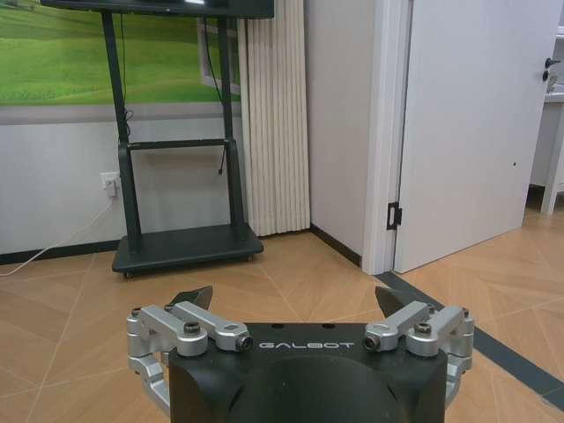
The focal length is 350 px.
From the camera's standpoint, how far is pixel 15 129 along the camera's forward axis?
160.1cm

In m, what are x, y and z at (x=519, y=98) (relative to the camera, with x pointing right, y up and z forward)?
(1.284, 0.614, 1.813)

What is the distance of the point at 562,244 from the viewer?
1.85 metres

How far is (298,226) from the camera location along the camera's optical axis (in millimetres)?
2071

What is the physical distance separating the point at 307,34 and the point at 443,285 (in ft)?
4.65

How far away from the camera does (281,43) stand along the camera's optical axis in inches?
69.47

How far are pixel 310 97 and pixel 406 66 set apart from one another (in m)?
0.65

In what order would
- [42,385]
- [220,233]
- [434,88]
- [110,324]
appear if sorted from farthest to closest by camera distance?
[220,233], [434,88], [110,324], [42,385]

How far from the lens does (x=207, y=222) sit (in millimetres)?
2033

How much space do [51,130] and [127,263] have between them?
77.0 cm

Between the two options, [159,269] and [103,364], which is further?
[159,269]

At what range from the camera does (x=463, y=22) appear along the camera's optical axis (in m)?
1.43

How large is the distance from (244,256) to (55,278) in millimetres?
884

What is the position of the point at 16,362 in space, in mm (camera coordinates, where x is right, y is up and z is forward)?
(-808, -461, 1051)

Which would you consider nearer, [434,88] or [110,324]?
[110,324]

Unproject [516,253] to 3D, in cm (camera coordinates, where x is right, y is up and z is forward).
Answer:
(122.2, -20.5, 174.6)

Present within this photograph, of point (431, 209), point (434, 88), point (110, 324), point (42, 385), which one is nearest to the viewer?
point (42, 385)

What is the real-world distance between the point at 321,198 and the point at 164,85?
102.6 cm

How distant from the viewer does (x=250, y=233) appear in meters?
1.87

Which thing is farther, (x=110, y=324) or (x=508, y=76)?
(x=508, y=76)

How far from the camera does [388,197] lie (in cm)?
146.9

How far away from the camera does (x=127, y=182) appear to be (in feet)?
5.17

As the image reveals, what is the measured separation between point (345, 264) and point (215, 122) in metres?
1.03
